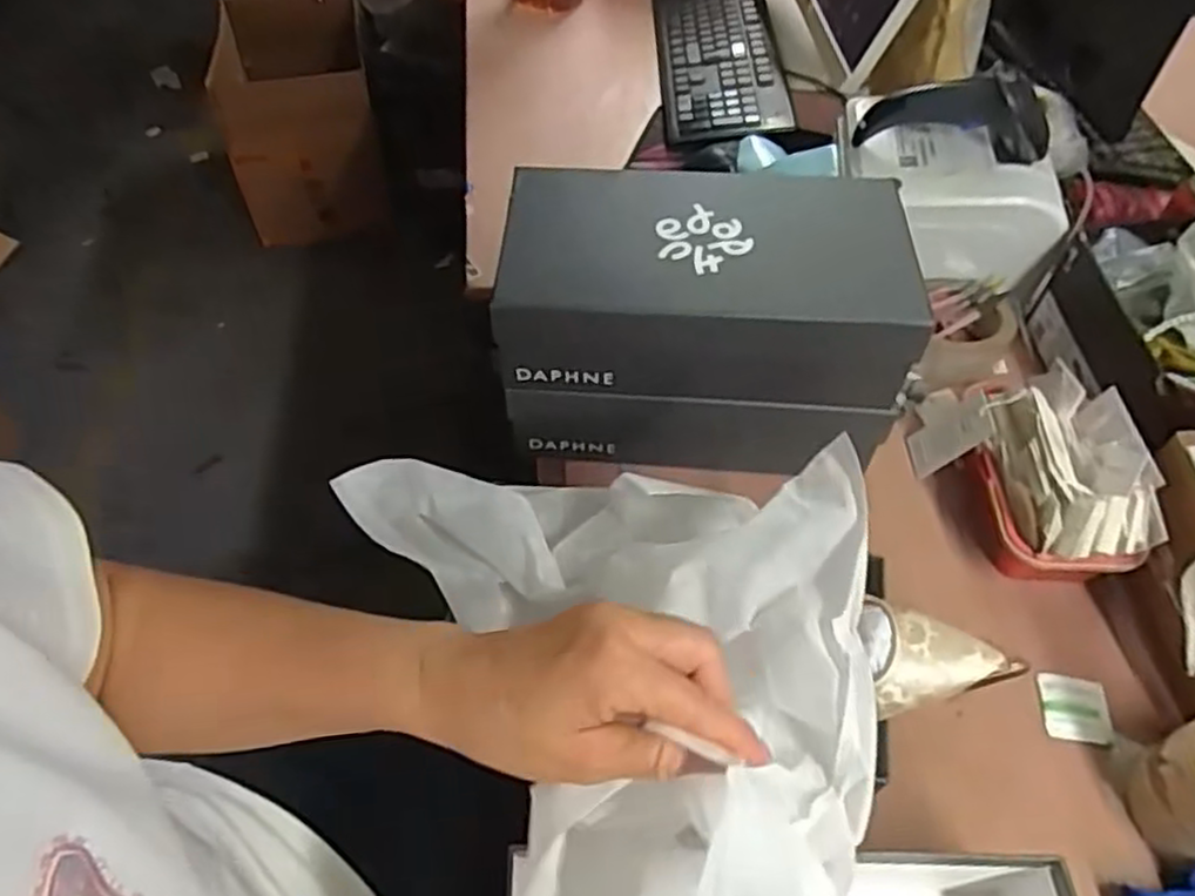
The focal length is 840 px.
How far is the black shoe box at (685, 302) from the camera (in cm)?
64.6
